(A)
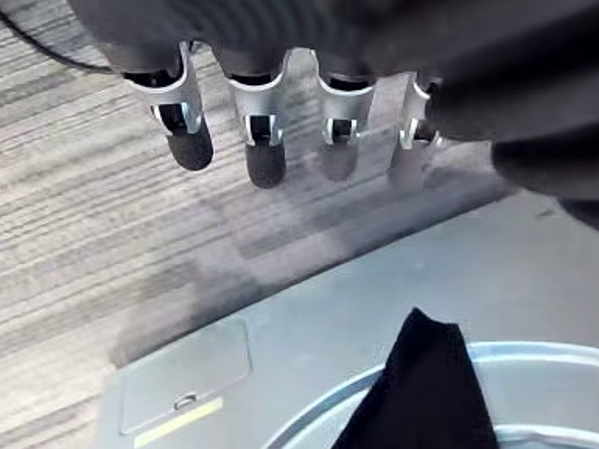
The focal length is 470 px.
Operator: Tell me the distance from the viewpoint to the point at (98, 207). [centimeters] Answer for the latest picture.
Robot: 53.9 cm.
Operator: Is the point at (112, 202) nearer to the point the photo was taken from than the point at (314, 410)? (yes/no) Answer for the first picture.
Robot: No.
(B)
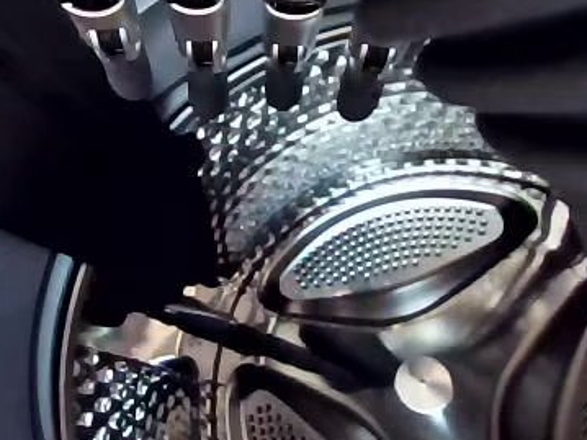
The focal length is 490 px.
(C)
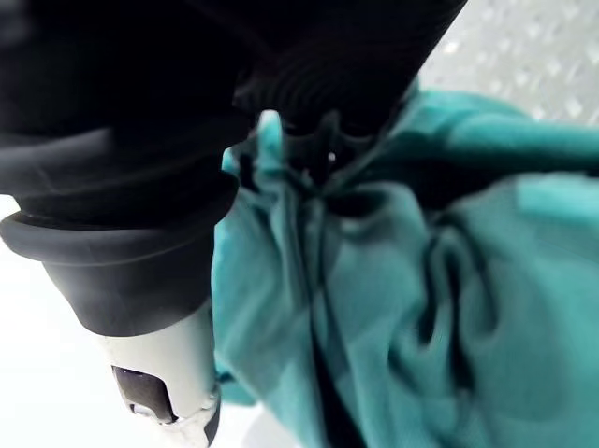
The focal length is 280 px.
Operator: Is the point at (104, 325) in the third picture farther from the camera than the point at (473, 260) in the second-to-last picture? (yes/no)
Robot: No.
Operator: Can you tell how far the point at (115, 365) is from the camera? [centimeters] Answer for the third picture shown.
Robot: 7.5 cm.
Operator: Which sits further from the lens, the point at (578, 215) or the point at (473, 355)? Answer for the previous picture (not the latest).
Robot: The point at (473, 355).
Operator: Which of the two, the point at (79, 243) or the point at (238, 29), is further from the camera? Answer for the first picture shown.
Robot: The point at (79, 243).
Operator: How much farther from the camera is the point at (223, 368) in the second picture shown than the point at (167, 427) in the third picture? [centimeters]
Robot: 51.3 cm.
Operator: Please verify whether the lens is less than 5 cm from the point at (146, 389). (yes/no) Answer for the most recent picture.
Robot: No.
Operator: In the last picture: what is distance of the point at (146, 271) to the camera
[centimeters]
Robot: 6.1 cm.
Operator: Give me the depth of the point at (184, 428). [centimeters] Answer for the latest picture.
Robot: 9.0 cm.
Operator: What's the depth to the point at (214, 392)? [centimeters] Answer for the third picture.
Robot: 9.0 cm.
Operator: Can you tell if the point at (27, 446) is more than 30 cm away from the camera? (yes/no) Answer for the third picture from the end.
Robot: Yes.
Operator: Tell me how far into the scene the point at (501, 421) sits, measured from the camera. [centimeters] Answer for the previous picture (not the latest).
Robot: 53.8 cm.
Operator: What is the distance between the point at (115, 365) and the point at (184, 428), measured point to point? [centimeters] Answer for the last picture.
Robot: 3.4 cm.
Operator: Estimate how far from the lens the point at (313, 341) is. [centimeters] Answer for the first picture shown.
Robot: 42.6 cm.
